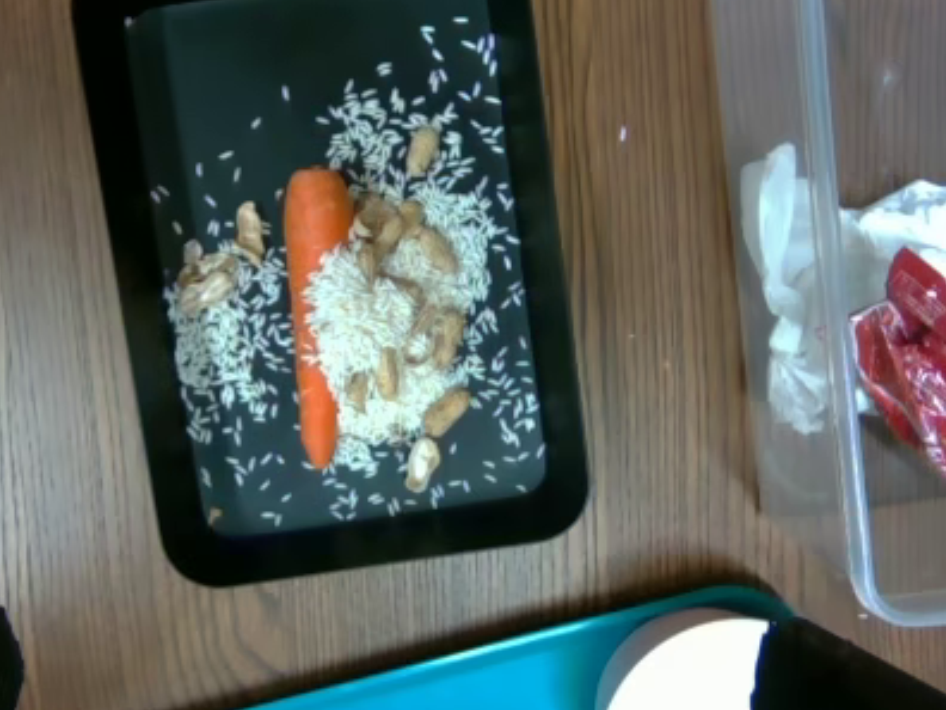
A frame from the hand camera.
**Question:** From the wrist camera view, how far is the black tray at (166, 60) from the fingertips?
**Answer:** about 32.6 centimetres

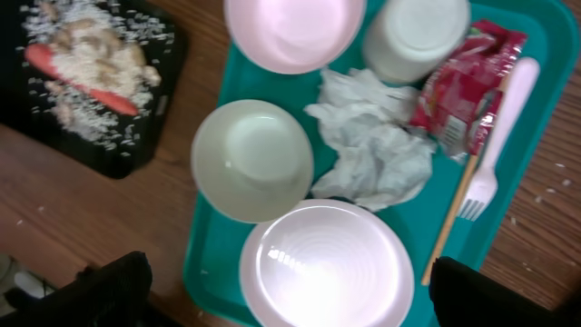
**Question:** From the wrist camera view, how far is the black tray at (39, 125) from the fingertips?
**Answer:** about 42.4 centimetres

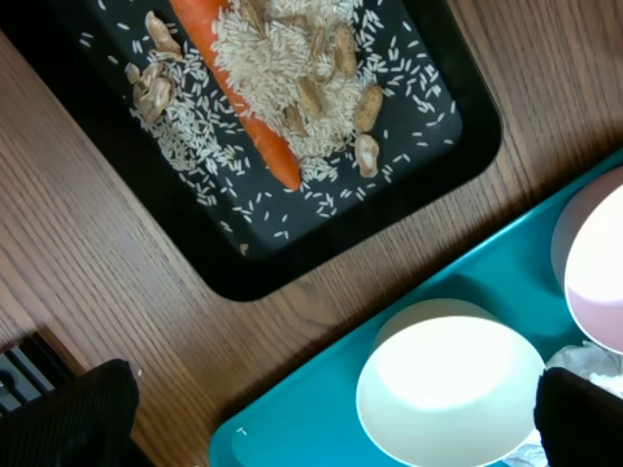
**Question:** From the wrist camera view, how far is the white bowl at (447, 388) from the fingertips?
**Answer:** about 24.0 centimetres

